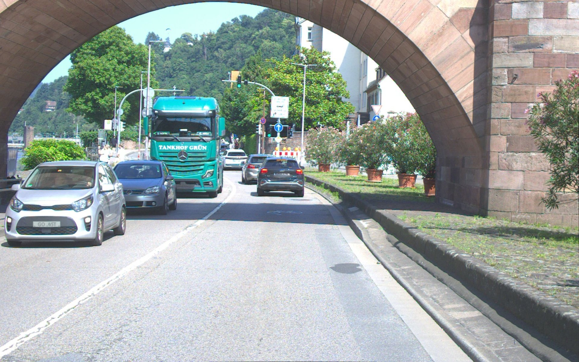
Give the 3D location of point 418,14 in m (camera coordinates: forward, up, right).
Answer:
(20.61, 3.22, 2.61)

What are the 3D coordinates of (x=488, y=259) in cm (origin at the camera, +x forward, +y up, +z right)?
(1205, -95, 234)

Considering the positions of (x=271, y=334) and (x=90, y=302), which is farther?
(x=90, y=302)

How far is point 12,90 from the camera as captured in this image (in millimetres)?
25550

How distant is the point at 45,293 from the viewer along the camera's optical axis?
38.2 ft

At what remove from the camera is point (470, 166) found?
23402 millimetres

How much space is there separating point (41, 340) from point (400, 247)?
979 cm

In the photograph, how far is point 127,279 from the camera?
12866 mm

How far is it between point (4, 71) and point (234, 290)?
1387cm

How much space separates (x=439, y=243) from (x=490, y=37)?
774 cm

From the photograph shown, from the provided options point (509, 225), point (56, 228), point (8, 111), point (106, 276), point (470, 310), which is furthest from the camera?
point (8, 111)

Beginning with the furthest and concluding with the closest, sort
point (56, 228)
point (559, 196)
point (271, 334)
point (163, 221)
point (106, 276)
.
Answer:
point (163, 221) > point (56, 228) > point (559, 196) > point (106, 276) > point (271, 334)

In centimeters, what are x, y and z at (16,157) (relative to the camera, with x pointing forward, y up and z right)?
(2840, 54, -746)

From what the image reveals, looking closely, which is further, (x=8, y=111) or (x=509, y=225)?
(x=8, y=111)

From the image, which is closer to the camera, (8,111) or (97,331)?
(97,331)

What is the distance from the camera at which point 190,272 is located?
13.9m

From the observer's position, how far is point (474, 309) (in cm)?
1034

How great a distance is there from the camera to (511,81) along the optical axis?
65.1 feet

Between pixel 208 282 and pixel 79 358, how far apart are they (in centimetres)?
502

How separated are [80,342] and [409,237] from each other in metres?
9.75

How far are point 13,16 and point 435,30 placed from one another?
8620 mm

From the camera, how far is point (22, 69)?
25.0 metres

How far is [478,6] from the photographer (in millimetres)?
20573
